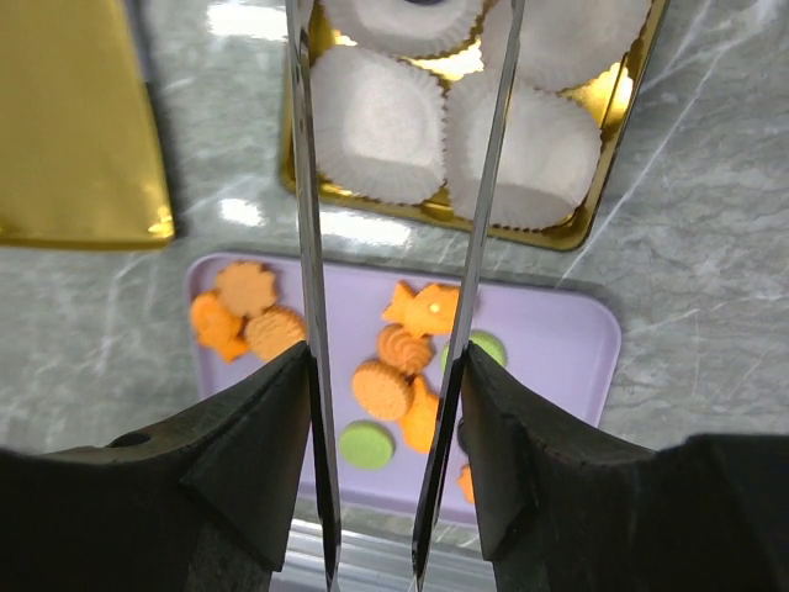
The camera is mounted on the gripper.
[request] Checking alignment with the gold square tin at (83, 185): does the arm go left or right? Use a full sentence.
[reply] In this image, the gold square tin at (83, 185) sits on the gripper's left.
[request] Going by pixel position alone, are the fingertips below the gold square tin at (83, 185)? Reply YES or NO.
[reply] YES.
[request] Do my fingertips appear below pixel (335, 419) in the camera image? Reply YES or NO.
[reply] NO.
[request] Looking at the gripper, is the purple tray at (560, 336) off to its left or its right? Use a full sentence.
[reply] To reach the purple tray, the hand has to go right.
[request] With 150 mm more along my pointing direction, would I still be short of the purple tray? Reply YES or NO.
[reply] NO
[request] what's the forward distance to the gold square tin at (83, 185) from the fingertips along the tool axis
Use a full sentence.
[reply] The approach depth from the fingertips to the gold square tin at (83, 185) is about 197 mm.
